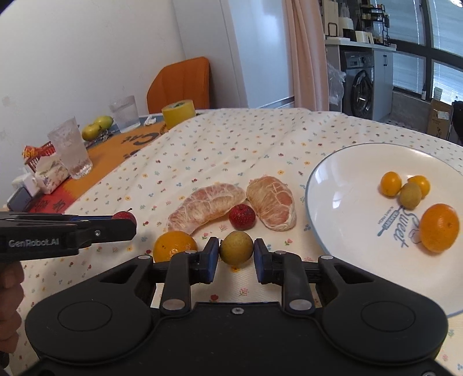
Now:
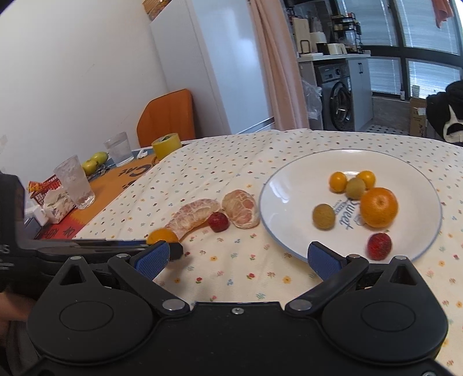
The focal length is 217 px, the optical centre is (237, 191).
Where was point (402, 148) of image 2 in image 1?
[444, 153]
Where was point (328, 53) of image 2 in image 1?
[355, 39]
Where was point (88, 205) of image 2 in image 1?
[84, 175]
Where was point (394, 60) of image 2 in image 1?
[420, 59]
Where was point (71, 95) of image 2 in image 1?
[79, 57]
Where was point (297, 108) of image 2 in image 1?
[319, 90]
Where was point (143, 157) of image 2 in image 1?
[151, 124]
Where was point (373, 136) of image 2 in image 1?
[413, 134]
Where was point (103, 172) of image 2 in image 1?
[105, 138]
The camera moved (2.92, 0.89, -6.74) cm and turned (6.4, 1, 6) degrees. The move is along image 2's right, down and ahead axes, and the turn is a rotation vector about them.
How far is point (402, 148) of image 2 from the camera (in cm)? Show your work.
In image 1: (444, 153)
Lens distortion: too large to triangulate
Depth by eye ~ 32.0 cm
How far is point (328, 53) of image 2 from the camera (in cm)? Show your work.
In image 1: (355, 39)
Lens distortion: too large to triangulate
Depth by eye ~ 148.4 cm
